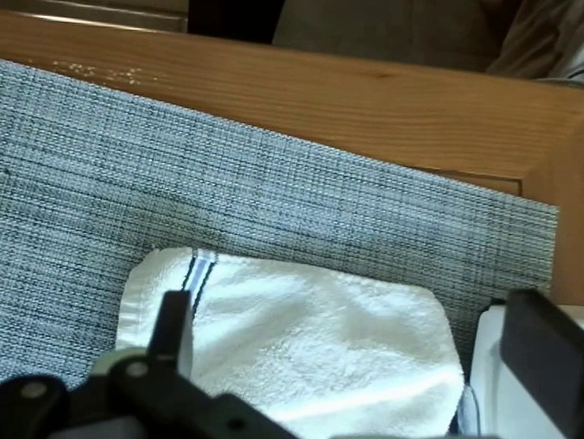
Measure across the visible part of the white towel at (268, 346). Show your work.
Actual size ≈ 21.2 cm
Edges: (118, 317), (463, 385)
Size in pixels = √((463 − 118)² + (385 − 317)²) = 352 px
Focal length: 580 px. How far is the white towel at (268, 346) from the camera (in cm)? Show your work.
Depth = focal length × actual size / size in pixels = 580 × 21.2 / 352 = 34.9 cm
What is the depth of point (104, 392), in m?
0.113
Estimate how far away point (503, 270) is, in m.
0.404
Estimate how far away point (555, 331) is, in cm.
13.5
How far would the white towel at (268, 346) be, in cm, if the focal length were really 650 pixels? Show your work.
Depth = focal length × actual size / size in pixels = 650 × 21.2 / 352 = 39.1 cm
